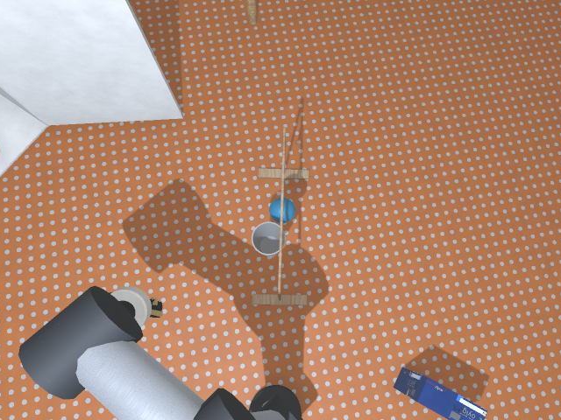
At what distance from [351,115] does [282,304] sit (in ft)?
2.146

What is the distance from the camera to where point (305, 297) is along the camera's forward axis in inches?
47.55

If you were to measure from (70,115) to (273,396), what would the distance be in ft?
3.306

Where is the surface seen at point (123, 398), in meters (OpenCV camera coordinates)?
(-0.203, 0.245, 0.554)

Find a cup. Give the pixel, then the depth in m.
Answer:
(267, 238), 1.071 m

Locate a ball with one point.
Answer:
[287, 210]

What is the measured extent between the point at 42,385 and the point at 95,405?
0.672m

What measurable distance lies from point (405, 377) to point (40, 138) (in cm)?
130.0

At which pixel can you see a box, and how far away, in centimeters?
(437,397), 94.4 centimeters

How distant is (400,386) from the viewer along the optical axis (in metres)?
1.102

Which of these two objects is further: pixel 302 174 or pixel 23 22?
pixel 302 174

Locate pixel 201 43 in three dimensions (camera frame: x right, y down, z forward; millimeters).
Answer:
(-269, -571, 1440)

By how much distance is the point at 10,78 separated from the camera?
1.108 meters

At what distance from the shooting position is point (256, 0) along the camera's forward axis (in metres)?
1.486

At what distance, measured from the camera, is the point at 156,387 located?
560mm

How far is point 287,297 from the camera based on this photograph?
1.208m

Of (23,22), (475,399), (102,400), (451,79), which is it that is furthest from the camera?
(451,79)

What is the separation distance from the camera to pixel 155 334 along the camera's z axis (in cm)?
119.7

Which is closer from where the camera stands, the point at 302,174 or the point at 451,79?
the point at 302,174

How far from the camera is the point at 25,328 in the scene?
120.4 cm
